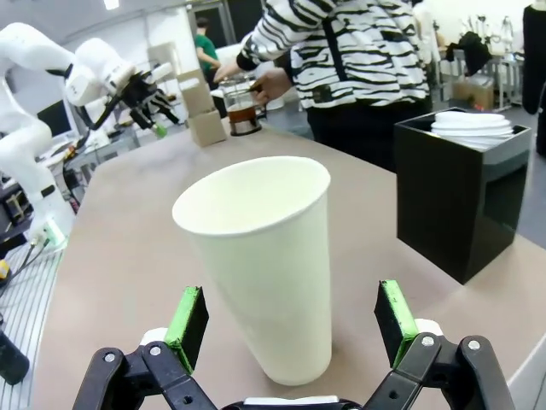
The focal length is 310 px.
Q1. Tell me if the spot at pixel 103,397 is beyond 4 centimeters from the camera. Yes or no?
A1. Yes

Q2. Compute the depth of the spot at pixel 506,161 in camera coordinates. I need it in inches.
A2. 8.6 inches

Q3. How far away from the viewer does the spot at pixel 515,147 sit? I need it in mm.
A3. 220 millimeters

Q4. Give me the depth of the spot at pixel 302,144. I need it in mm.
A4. 717 millimeters

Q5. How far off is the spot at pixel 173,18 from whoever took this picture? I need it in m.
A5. 5.470 meters

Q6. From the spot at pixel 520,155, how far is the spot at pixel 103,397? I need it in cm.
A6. 34.7 centimeters

